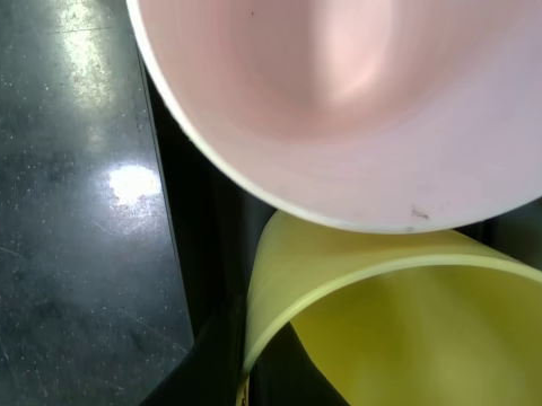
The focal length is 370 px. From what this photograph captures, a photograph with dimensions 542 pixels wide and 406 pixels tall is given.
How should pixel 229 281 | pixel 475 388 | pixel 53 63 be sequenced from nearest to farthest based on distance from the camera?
pixel 475 388, pixel 53 63, pixel 229 281

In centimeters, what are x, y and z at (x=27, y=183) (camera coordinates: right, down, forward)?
(-9.9, -0.8, 13.8)

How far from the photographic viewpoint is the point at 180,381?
60 mm

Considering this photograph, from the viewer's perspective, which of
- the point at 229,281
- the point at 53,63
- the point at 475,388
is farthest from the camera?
the point at 229,281

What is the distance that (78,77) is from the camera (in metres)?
0.128

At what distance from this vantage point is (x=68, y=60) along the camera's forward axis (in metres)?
0.126

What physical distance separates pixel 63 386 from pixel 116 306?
2.24 inches

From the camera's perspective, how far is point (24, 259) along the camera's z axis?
0.149 meters

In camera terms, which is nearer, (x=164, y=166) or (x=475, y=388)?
(x=475, y=388)

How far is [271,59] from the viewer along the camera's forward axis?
11.8 cm

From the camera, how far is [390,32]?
0.120 metres

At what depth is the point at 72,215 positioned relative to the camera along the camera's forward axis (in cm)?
14.5

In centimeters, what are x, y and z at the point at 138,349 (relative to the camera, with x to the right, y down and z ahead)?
(-6.4, 7.0, 16.9)

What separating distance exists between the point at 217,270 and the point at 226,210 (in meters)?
0.027

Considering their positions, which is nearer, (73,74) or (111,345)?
(73,74)

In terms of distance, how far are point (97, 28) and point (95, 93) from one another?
2.2cm

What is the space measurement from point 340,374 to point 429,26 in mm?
109

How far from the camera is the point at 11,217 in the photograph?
14.2cm

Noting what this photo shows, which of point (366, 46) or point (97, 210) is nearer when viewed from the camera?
point (366, 46)

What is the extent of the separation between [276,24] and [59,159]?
97mm

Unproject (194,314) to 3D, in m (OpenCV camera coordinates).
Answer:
(-0.035, 0.051, 0.164)

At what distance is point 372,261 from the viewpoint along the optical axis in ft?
0.228

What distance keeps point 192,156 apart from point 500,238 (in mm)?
118
